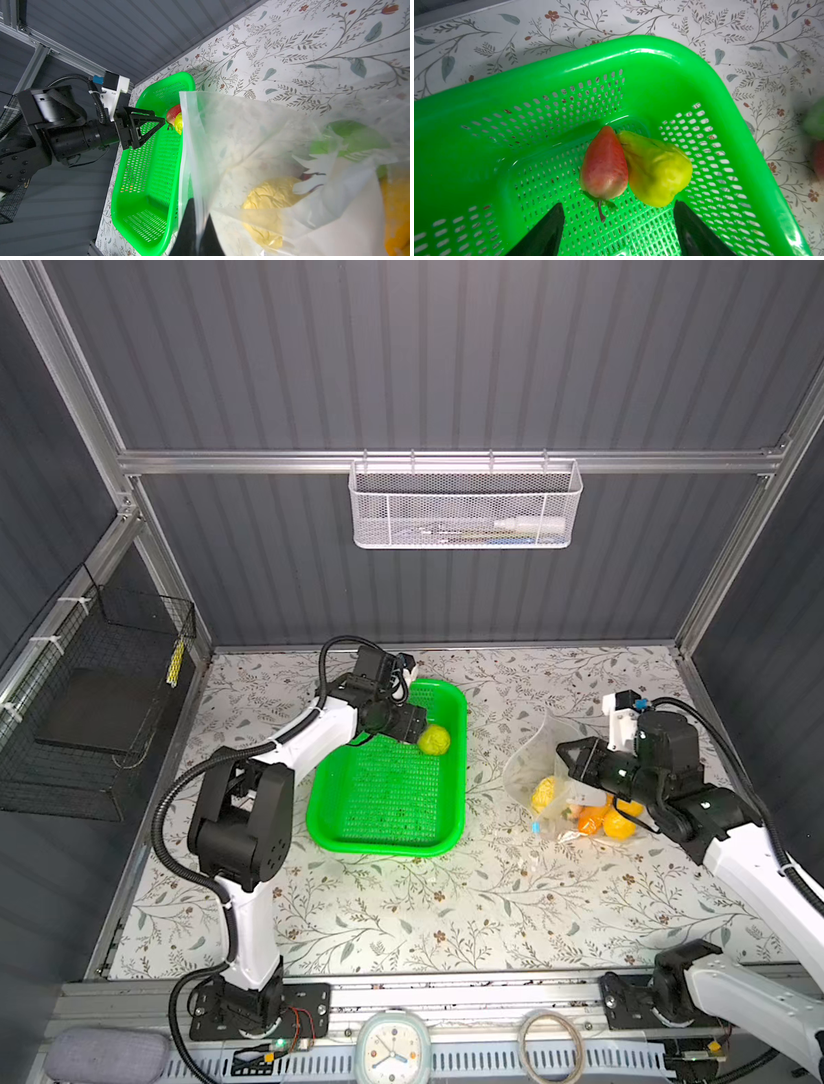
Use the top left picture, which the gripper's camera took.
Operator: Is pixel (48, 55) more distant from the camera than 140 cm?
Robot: nope
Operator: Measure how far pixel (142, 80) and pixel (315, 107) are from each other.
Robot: 79.9 cm
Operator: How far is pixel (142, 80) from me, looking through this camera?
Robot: 81.9 cm
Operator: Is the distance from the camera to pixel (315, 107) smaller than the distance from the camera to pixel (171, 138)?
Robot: yep
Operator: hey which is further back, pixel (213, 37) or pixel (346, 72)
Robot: pixel (213, 37)
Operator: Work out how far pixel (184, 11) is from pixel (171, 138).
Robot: 38.0 cm
